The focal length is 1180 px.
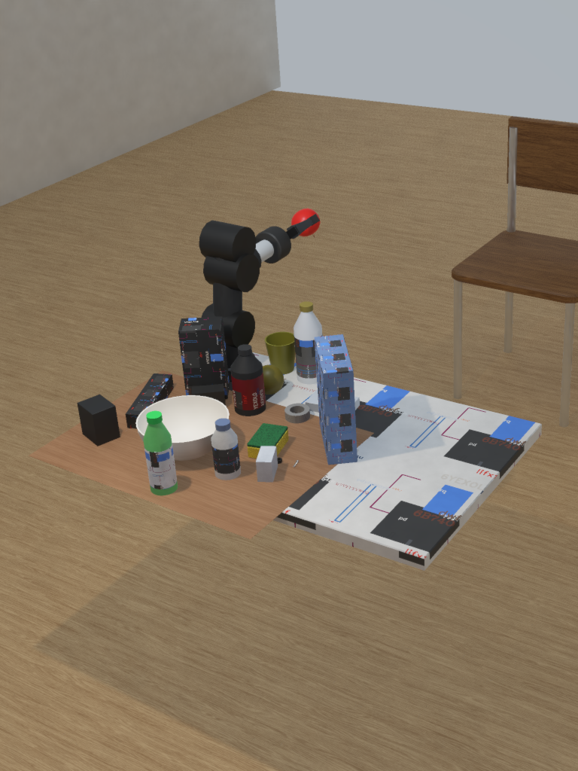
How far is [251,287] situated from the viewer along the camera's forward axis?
2644 mm

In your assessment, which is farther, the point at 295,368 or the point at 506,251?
the point at 506,251

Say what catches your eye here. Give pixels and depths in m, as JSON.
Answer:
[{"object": "bottle", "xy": [247, 383], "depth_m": 2.526}, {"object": "block", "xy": [266, 464], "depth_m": 2.311}]

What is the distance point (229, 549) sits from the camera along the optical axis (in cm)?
329.0

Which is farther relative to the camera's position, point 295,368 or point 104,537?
point 104,537

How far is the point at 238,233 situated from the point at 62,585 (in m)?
1.187

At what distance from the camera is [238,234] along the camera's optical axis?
2.574 m

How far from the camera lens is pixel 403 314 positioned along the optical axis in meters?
4.547

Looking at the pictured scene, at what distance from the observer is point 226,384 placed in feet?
8.591

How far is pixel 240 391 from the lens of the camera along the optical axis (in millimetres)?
2539

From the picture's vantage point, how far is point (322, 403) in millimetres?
2360

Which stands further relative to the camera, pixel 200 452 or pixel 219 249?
pixel 219 249

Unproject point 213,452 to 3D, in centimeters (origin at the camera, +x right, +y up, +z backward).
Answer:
(-15.0, -13.2, -233.2)

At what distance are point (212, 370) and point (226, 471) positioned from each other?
33.7 cm

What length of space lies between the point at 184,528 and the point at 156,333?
4.320 ft

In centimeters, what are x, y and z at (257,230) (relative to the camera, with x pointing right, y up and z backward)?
(-14.4, 71.8, -543.8)

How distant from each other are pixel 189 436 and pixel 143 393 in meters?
0.184

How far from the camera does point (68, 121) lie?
621.0 centimetres
